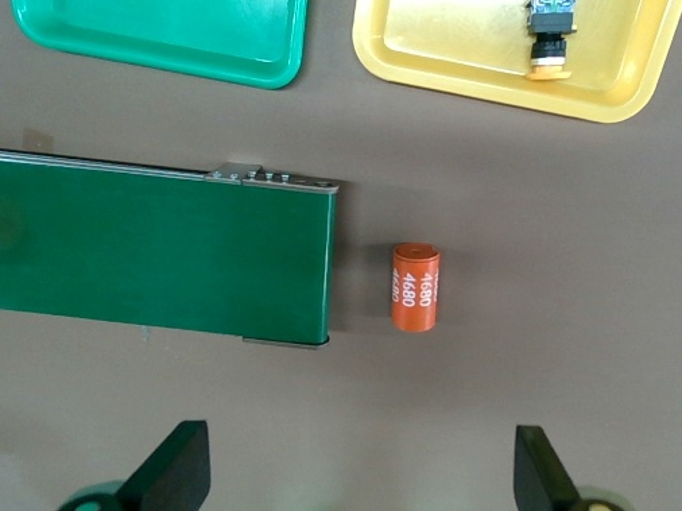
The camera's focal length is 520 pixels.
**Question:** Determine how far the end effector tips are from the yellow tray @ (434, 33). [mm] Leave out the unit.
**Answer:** 393

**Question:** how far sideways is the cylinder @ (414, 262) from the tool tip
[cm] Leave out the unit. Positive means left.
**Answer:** -2.7

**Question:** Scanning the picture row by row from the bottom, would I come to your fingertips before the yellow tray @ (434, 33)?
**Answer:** yes

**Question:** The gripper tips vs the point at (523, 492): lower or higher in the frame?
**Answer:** higher

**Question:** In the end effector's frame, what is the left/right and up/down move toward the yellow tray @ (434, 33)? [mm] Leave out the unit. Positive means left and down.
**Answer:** (-44, -215)

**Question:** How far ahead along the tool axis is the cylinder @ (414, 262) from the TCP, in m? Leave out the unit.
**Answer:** 0.339

